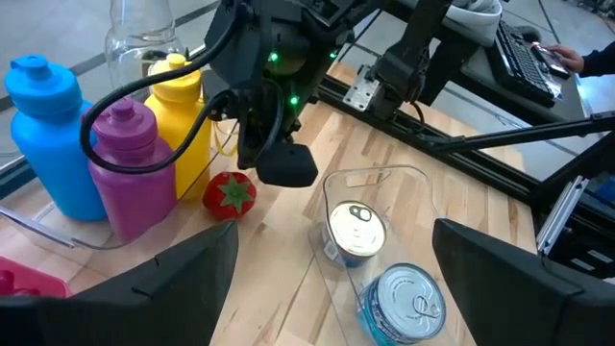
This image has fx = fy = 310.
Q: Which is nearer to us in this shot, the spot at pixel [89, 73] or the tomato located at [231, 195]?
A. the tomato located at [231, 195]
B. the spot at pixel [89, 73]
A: A.
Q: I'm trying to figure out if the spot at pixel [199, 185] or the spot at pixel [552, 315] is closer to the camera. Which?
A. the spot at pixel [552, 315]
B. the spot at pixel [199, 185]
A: A.
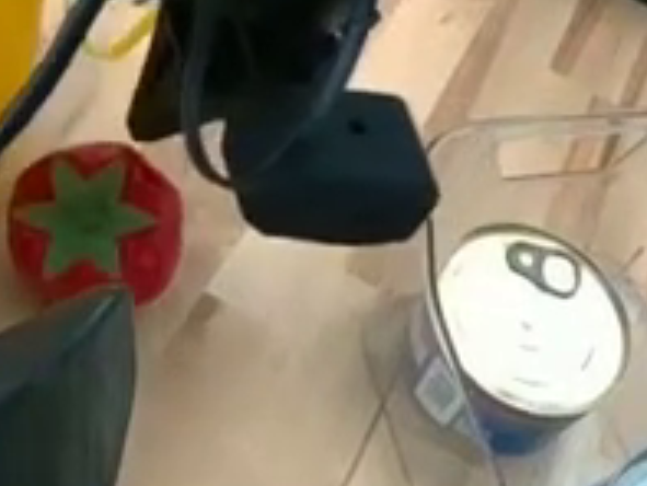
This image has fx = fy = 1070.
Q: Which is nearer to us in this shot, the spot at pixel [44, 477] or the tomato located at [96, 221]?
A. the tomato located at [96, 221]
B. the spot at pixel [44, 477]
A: B.
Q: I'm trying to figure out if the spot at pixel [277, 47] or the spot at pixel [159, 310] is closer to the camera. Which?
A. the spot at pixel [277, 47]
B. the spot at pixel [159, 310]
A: A.
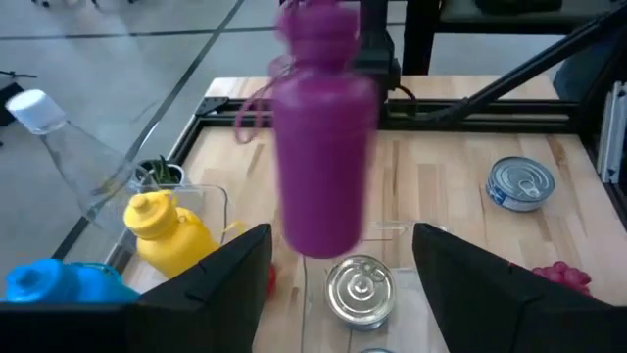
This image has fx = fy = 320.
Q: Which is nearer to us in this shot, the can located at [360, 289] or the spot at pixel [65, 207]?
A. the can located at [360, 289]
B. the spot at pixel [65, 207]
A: A.
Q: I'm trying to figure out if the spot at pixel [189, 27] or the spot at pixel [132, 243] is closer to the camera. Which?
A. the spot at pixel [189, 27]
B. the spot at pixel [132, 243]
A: B.
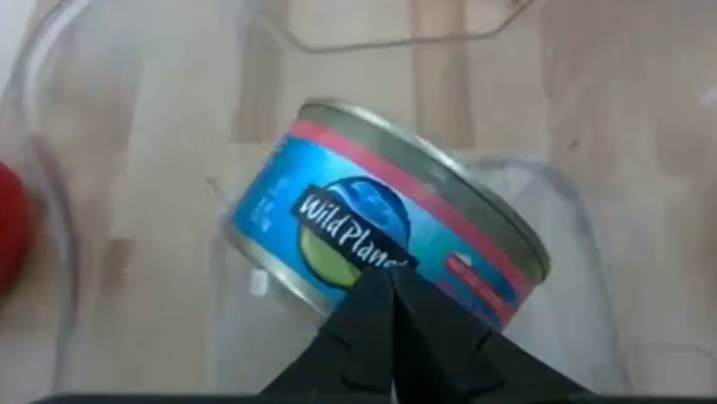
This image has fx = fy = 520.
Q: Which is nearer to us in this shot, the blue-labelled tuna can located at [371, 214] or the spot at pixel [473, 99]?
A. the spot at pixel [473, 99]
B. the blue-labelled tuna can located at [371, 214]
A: B.
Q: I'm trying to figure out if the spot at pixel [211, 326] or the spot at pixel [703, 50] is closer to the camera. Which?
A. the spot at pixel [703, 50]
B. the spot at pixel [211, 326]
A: B.
